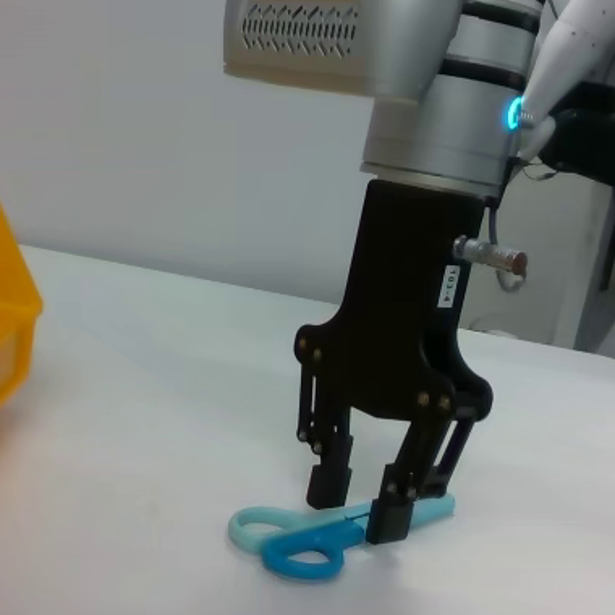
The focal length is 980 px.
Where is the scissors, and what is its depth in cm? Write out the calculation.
Position in the image: (326, 533)
Edges: (237, 545), (362, 540)
Apparent span = √((362 − 237)² + (545 − 540)²) = 125 px
Physical span ≈ 5.5 cm
Distance from the camera = focal length × physical span / apparent span = 980 × 5.5 / 125 = 43.1 cm
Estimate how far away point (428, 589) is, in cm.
40.4
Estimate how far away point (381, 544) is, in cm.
43.2
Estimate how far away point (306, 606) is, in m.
0.38
